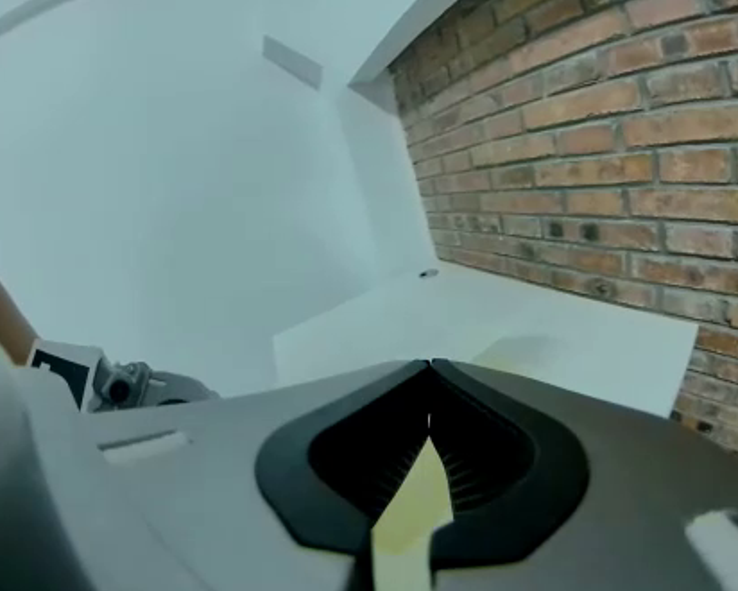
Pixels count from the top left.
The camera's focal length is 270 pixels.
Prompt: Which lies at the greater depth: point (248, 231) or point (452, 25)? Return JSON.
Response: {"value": "point (248, 231)"}

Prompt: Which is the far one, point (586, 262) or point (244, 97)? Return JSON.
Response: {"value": "point (244, 97)"}

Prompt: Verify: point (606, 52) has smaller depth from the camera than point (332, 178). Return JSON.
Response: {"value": true}

